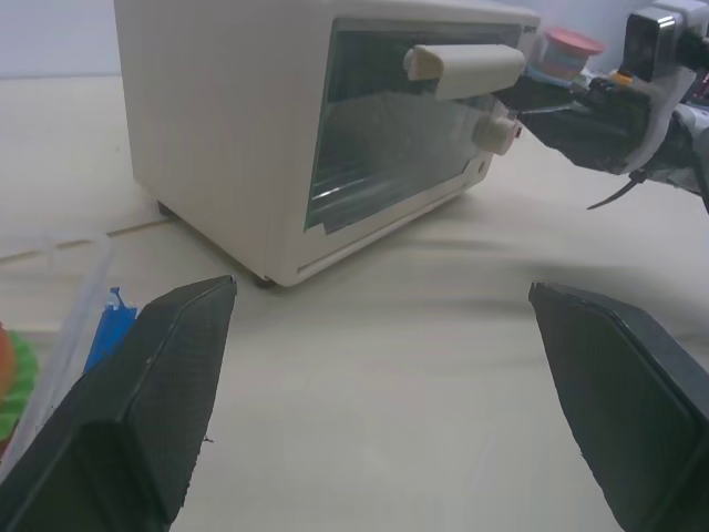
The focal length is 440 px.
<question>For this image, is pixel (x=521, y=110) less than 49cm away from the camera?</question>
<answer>yes</answer>
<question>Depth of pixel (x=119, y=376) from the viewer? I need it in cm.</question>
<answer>Roughly 6.1cm from the viewpoint.</answer>
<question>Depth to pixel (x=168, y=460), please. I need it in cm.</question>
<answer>Looks like 6.6cm.</answer>
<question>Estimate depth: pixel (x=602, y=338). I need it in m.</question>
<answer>Maybe 0.075m.</answer>
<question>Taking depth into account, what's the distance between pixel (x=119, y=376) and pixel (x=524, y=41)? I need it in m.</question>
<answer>0.355m</answer>
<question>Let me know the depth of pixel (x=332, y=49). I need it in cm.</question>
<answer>Its depth is about 20.5cm.</answer>
